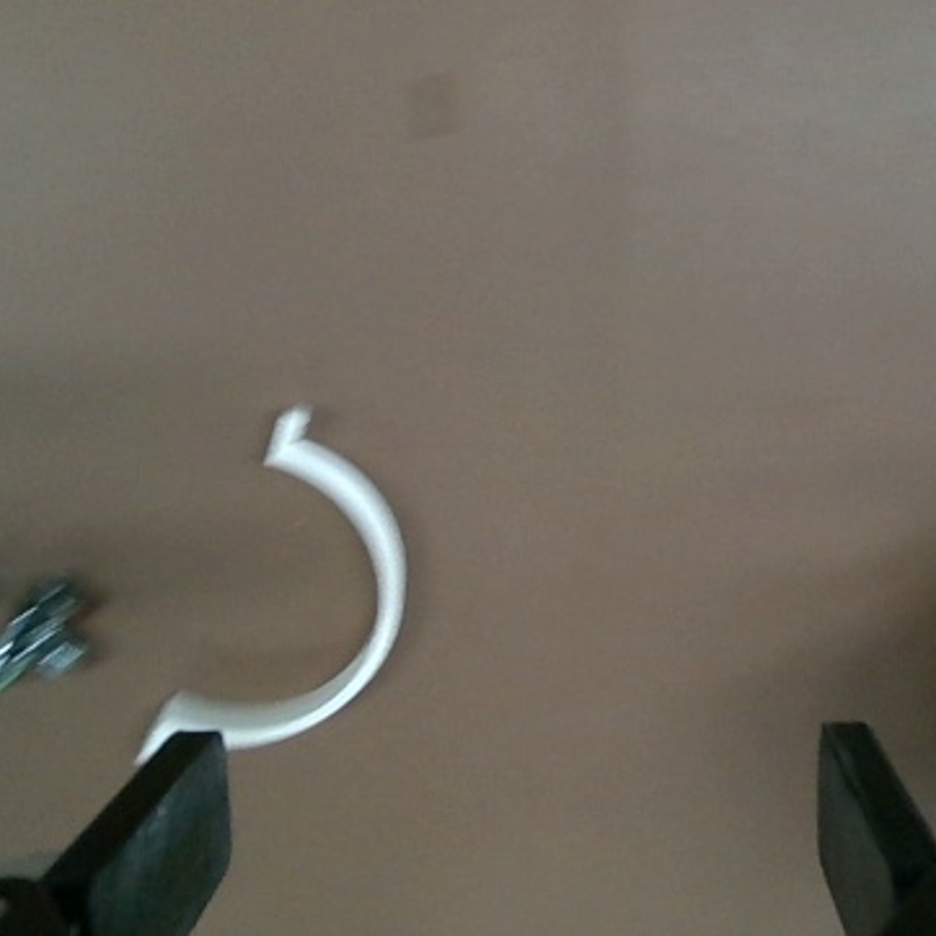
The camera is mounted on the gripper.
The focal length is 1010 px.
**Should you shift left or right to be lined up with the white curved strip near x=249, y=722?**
left

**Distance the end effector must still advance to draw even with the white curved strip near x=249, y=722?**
roughly 34.8 centimeters

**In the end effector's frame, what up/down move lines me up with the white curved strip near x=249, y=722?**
15.4 centimeters down

